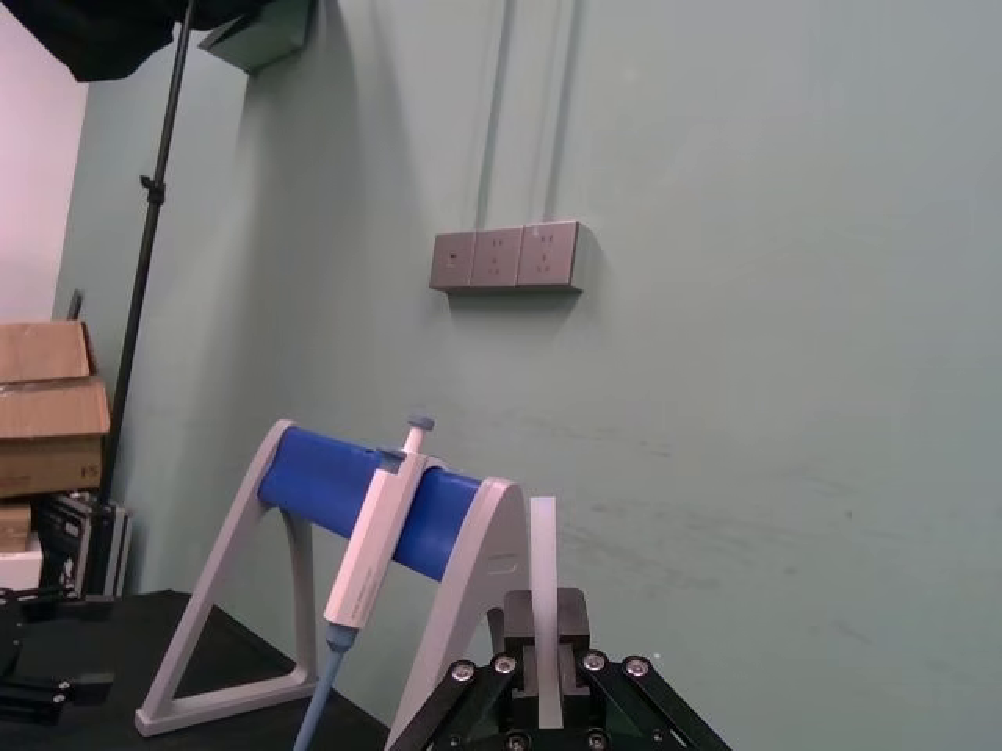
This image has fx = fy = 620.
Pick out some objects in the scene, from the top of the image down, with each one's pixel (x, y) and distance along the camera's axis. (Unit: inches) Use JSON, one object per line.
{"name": "wall power socket", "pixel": [497, 251], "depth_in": 35.1}
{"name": "wall power socket", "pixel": [548, 258], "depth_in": 32.8}
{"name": "cardboard box", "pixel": [54, 407], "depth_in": 63.9}
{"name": "cardboard box", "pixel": [16, 517], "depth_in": 61.0}
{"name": "cardboard box", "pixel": [19, 570], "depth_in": 59.9}

